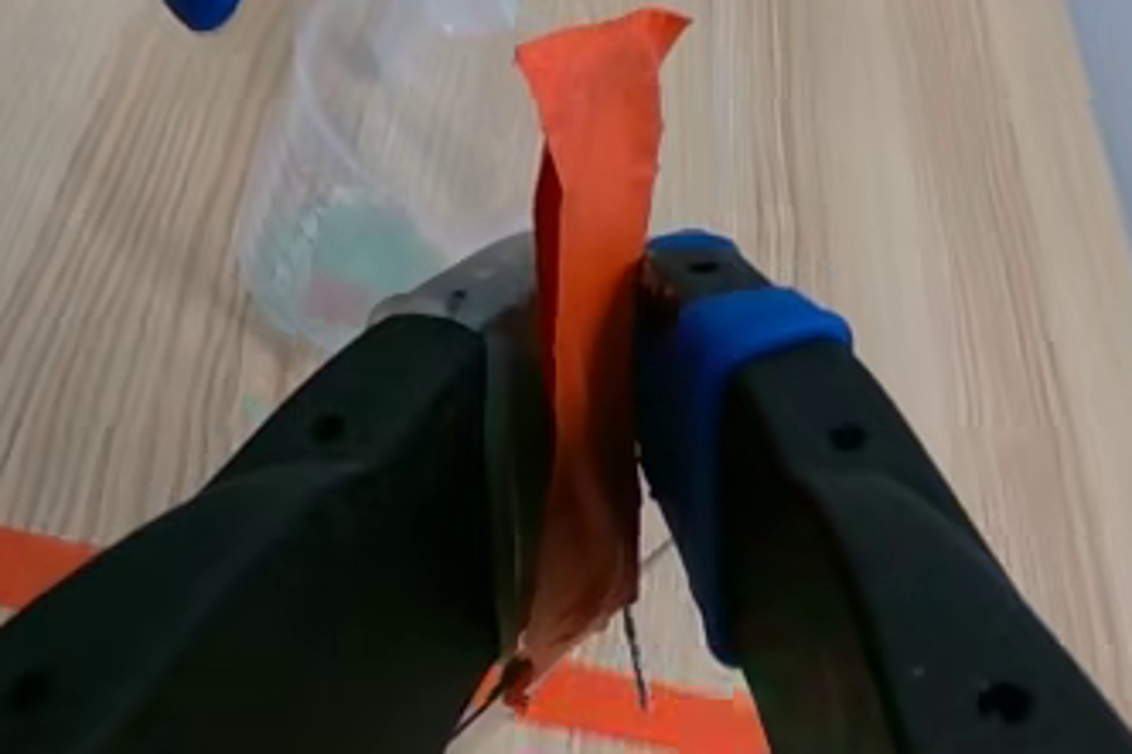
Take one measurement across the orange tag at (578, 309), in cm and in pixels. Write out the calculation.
Actual size ≈ 5.8 cm
Edge pixels: (546, 668), (604, 26)
Size in pixels = √((604 − 546)² + (668 − 26)²) = 645 px
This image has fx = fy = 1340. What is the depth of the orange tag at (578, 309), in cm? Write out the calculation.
Depth = focal length × actual size ÷ size in pixels = 1340 × 5.8 ÷ 645 = 12.0 cm
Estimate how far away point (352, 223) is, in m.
0.42
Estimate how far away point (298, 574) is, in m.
0.08
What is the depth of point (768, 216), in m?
0.55
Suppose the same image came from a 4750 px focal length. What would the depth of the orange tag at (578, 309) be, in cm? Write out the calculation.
Depth = focal length × actual size ÷ size in pixels = 4750 × 5.8 ÷ 645 = 42.7 cm
